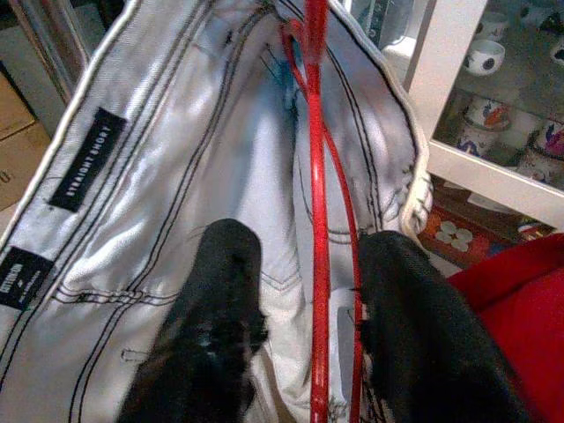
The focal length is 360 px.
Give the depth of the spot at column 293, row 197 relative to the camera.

10.5 in

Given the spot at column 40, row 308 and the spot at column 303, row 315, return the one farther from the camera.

the spot at column 303, row 315

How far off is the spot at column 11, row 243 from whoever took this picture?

6.0 in

